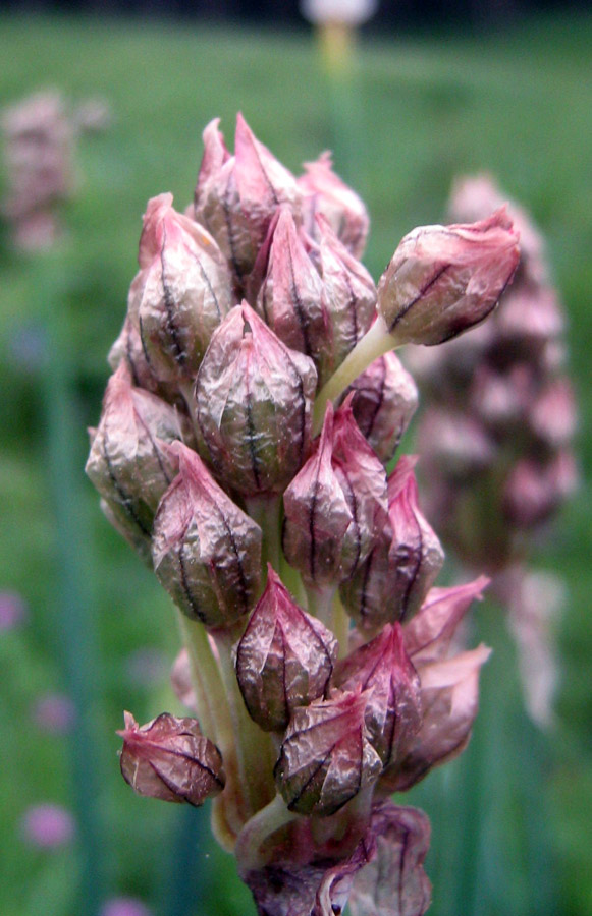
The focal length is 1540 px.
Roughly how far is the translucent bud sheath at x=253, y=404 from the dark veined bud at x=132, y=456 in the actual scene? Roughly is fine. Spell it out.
One centimetre.
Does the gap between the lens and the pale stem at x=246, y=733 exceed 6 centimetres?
Yes.
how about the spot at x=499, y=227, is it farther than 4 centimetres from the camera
Yes.
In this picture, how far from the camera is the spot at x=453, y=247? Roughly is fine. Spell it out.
Nine centimetres.
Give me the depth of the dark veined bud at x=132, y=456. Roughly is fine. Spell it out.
Ten centimetres.
